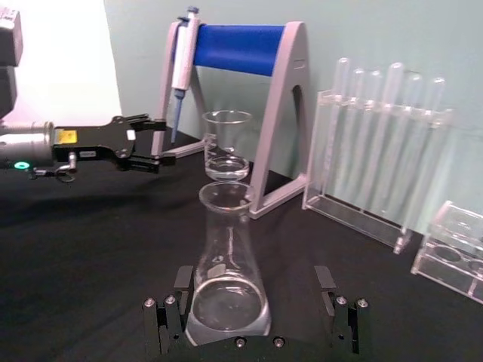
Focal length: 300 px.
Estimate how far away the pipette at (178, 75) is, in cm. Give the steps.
True span ≈ 3.2 cm
Opposite edges: (172, 74), (190, 77)
Span in pixels = √((190 − 172)² + (77 − 74)²) = 18 px
Distance = focal length × true span / span in pixels = 300 × 3.2 / 18 = 53.3 cm
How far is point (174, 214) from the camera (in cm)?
46.1
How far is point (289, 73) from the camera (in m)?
0.403
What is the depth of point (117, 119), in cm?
41.7
